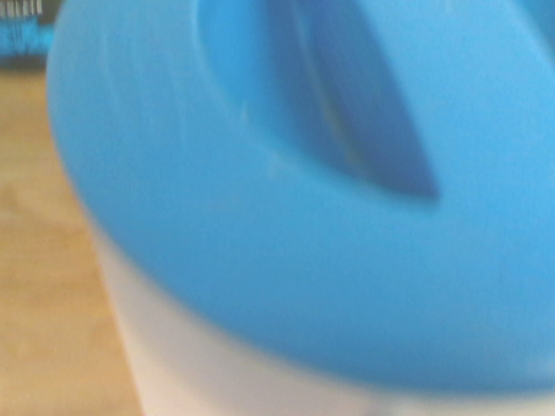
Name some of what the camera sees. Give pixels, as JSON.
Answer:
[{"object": "blue lid", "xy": [384, 153]}]

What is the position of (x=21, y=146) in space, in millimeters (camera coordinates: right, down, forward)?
(-131, -32, 386)

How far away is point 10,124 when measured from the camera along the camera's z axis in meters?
0.393

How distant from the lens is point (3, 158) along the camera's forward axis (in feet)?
1.250

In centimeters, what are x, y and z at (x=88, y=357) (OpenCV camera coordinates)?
(-8.3, 6.6, 32.7)

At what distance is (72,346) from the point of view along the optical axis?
0.329 m

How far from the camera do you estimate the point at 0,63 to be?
40.1 centimetres

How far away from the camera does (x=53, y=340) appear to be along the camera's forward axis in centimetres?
33.0

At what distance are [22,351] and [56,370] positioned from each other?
0.058 feet

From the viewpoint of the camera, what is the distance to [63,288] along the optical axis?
34.4 centimetres

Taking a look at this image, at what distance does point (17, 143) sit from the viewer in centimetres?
38.7

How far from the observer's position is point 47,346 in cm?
32.8

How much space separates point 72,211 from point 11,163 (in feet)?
0.142
